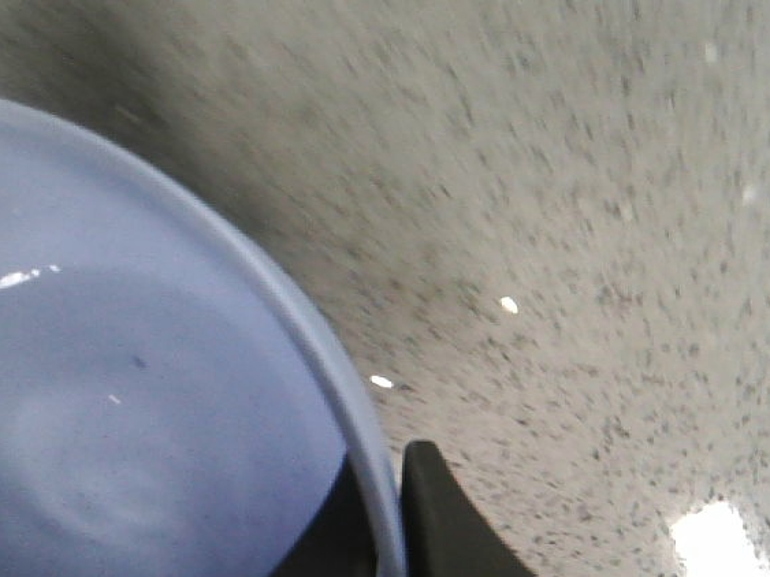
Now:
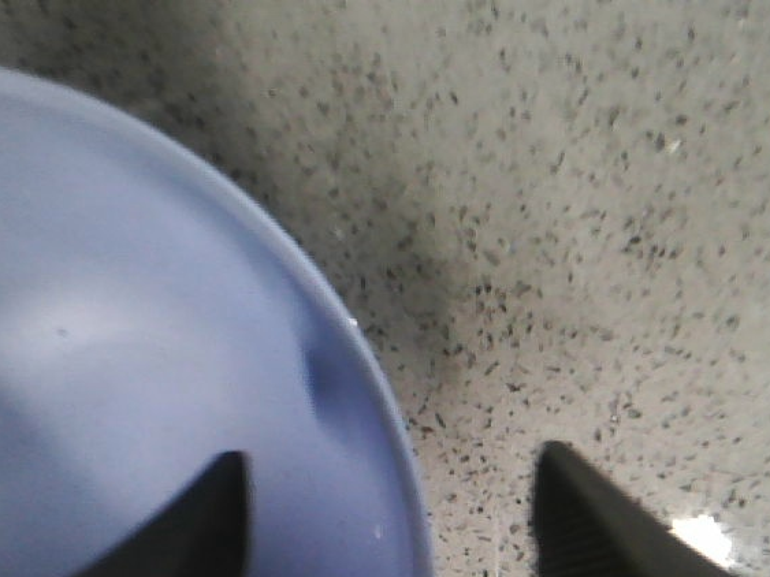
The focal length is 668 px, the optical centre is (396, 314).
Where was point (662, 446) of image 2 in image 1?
[648, 459]
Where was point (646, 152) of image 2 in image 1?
[606, 220]
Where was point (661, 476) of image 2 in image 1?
[650, 485]
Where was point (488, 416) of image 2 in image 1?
[502, 450]
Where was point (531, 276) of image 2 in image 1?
[524, 331]
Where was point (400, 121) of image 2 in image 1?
[401, 215]
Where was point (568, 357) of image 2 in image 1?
[562, 394]
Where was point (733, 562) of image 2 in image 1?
[718, 550]
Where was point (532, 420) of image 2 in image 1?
[539, 449]
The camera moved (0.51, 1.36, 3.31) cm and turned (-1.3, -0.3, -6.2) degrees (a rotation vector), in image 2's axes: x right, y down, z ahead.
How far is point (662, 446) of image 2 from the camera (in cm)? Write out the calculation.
Same point in image 1: (648, 459)
Lens distortion: small
Corrected for the turn = (648, 459) rotated by (1.3, 0.3, 6.2) degrees = (634, 470)
Shift in x = 634 − 662 = -28 px
Pixels from centre = 634 − 396 = 238 px
Depth = (focal length × move right − pixels from centre × move ahead) / shift = (668 × 0.51 − 238 × 3.31) / (-28) = (340.68 − 787.78) / (-28) = -447.1 / (-28) = 16.0 cm
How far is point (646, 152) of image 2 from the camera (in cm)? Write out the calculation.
Same point in image 1: (606, 220)
Lens distortion: small
Corrected for the turn = (606, 220) rotated by (1.3, 0.3, 6.2) degrees = (620, 228)
Shift in y = 228 − 152 = 76 px
Pixels from centre = 228 − 314 = -86 px
Depth = (focal length × move down − pixels from centre × move ahead) / shift = (668 × 1.36 − (-86) × 3.31) / 76 = (908.48 − (-284.66)) / 76 = 1193.14 / 76 = 15.7 cm
